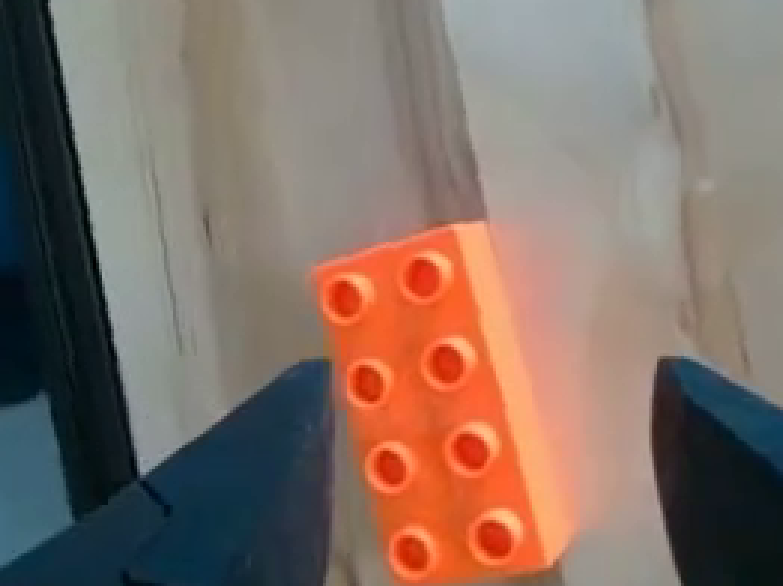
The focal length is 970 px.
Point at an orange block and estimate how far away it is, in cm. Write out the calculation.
Position in the image: (440, 411)
Edges: (395, 241), (490, 577)
Size in pixels = √((490 − 395)² + (577 − 241)²) = 349 px
Physical size ≈ 6.5 cm
Distance = focal length × physical size ÷ size in pixels = 970 × 6.5 ÷ 349 = 18.1 cm
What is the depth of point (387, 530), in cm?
18.7
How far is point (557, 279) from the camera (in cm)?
19.1
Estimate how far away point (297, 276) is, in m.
0.211
